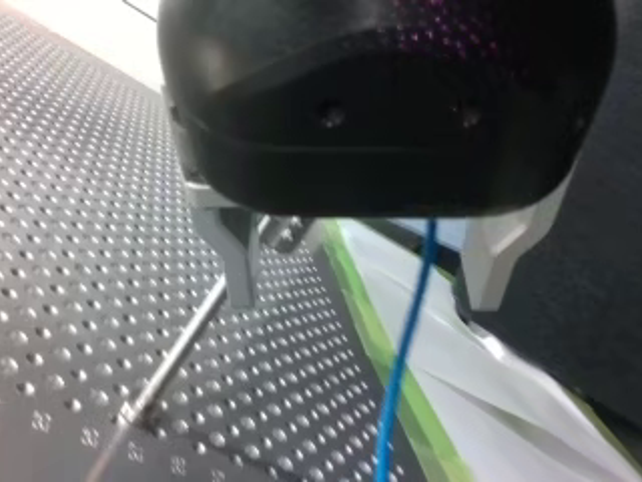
Prompt: farther from camera: the thin post at pixel column 173, row 352 or the surface at column 81, row 211?
Response: the surface at column 81, row 211

Prompt: I need to know which of the surface at column 169, row 262 and the surface at column 446, row 400 is farther from the camera.
Response: the surface at column 446, row 400

Prompt: Does the surface at column 570, row 442 appear closer to the camera than the surface at column 77, row 450 in this picture? Answer yes or no.
Response: no

Prompt: From this vantage point, how far off is the surface at column 111, row 53?
Response: 118.7 cm

Prompt: How far does the camera sit from the surface at column 606, row 248?
Response: 84.2 cm

